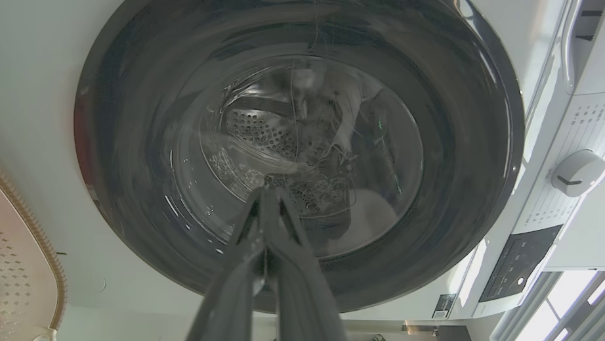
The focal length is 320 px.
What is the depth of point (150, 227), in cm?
42.9
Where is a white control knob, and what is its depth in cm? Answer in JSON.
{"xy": [577, 173], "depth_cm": 35.3}
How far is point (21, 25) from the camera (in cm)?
31.1
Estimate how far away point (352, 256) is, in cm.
46.0
